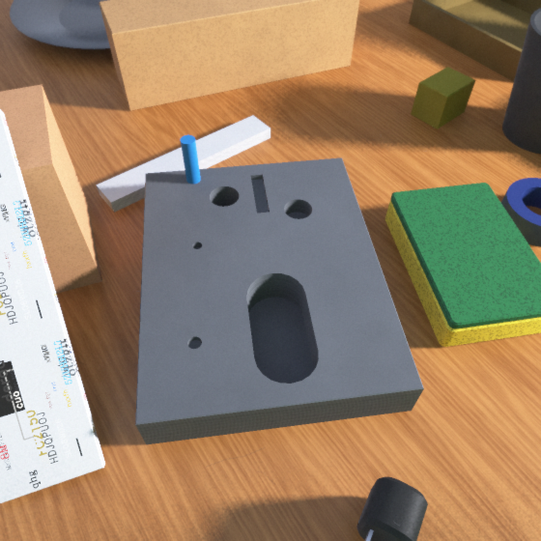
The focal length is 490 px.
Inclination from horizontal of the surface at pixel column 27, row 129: 0°
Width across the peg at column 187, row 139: 1 centimetre
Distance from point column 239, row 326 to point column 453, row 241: 15 centimetres
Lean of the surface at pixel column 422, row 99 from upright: 0°
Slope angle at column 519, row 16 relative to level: 0°
